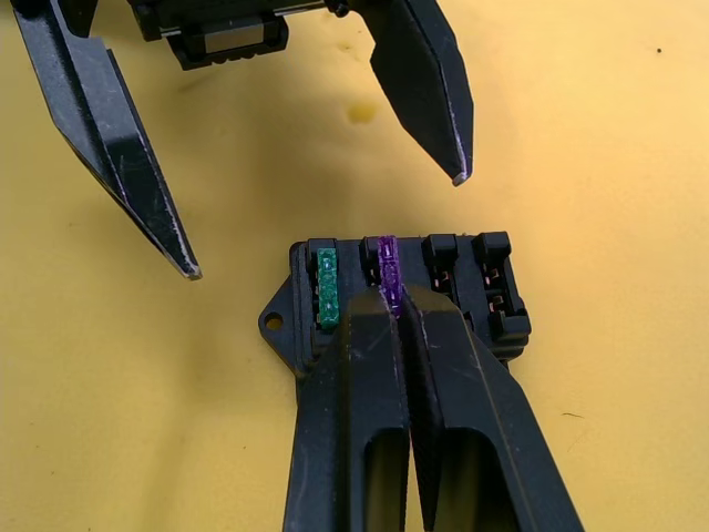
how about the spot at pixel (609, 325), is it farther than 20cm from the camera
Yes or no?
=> no
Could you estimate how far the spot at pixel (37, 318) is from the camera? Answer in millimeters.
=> roughly 120mm
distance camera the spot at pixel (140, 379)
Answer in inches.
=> roughly 4.6in
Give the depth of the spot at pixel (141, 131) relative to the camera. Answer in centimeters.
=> roughly 9.7cm
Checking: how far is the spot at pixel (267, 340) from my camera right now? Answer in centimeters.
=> roughly 12.4cm
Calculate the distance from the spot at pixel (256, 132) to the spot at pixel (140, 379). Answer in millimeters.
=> roughly 89mm
